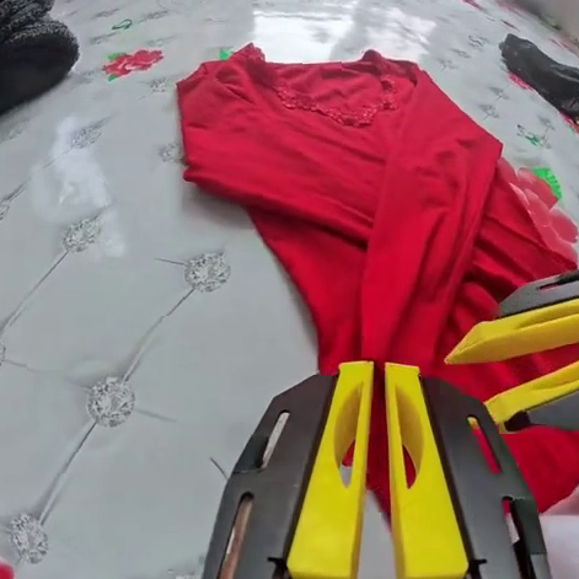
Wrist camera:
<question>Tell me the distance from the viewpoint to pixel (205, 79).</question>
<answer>13.0 inches</answer>
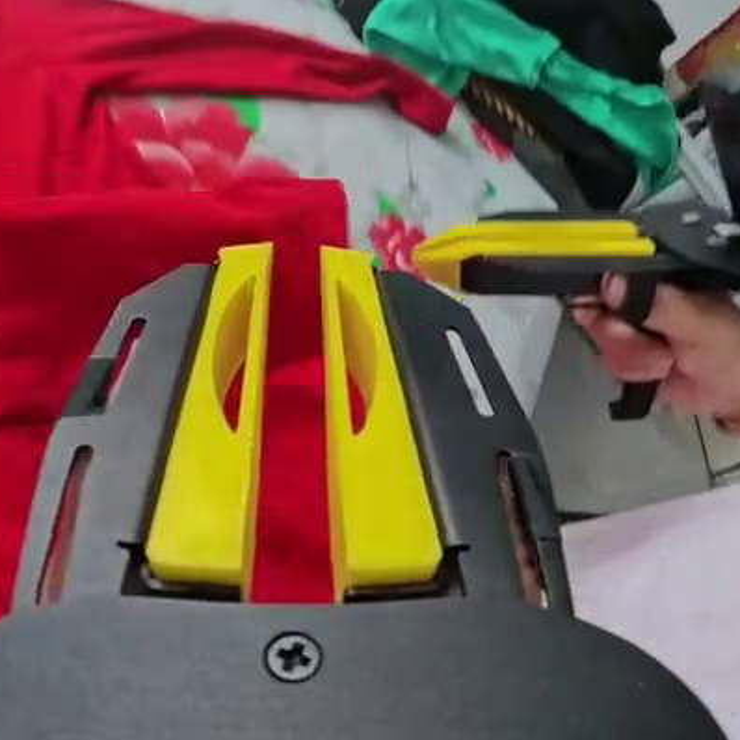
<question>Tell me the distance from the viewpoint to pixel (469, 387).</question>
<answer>3.6 inches</answer>
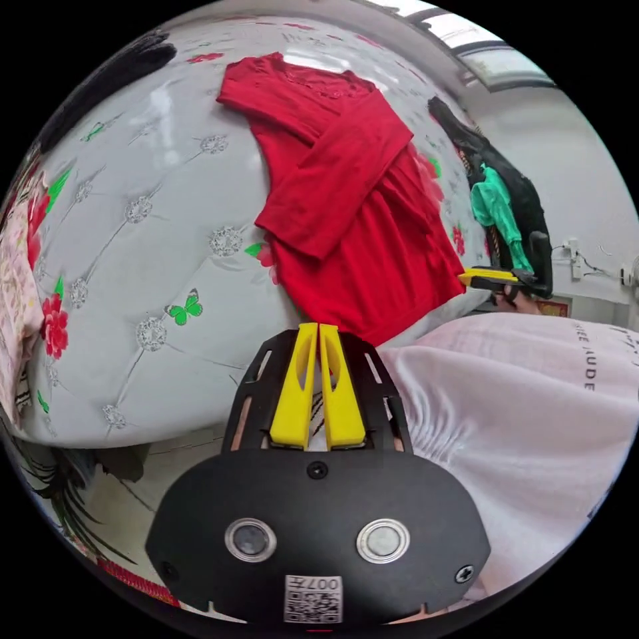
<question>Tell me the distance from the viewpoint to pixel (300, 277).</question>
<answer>7.3 inches</answer>
